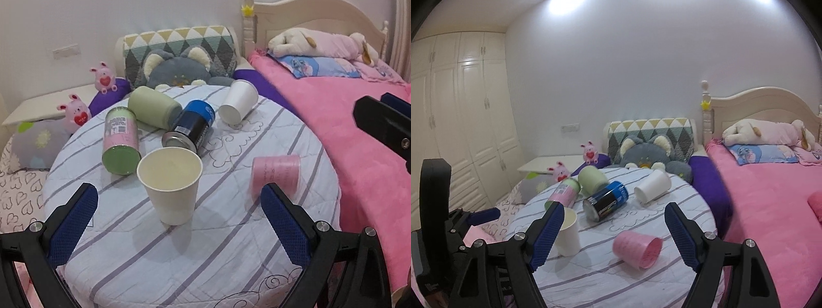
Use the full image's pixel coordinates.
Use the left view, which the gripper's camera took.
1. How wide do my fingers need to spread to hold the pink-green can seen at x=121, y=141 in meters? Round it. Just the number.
0.06
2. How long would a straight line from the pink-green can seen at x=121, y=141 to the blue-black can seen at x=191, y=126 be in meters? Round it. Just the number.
0.12
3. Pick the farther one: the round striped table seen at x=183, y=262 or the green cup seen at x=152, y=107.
green cup
